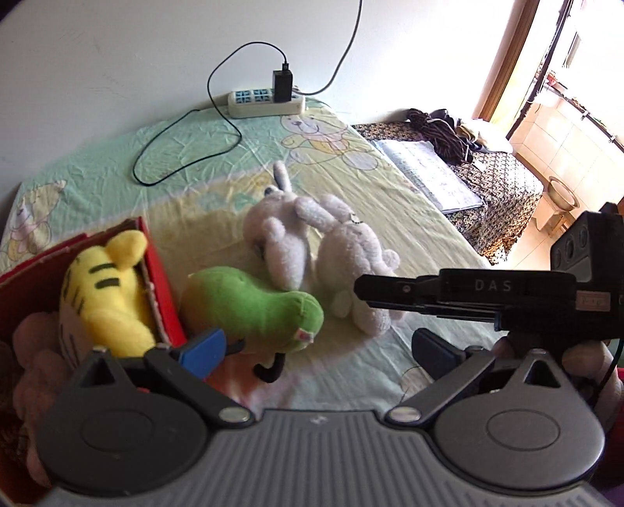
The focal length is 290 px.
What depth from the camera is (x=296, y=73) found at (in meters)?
0.618

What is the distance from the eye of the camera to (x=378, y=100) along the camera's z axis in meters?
0.821

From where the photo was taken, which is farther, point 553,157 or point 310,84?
point 553,157

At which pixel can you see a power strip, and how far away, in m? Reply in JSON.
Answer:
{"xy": [265, 103], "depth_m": 0.547}

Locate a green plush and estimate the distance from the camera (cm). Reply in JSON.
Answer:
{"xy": [253, 308], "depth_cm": 24.2}

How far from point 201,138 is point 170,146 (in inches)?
2.51

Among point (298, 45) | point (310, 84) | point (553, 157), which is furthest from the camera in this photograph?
point (553, 157)

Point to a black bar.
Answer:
[468, 296]

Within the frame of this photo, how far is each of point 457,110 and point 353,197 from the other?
95.0 cm

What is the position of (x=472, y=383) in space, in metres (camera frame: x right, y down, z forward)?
(0.045, 0.037, 0.074)

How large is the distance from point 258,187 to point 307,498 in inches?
16.90

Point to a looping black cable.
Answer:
[187,151]

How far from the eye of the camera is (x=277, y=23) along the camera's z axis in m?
0.481

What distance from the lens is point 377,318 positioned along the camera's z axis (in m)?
0.294

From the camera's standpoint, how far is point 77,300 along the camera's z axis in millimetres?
131

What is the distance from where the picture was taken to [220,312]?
9.09 inches

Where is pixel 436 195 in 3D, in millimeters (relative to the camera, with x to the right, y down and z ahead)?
(284, -160, 671)

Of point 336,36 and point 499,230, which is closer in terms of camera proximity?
point 336,36

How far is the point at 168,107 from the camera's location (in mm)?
514

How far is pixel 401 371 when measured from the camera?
29.0 cm

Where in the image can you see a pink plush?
[31,351]

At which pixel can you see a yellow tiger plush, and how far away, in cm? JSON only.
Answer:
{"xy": [105, 296], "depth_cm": 13.6}

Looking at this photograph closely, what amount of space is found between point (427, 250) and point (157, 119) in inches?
24.08
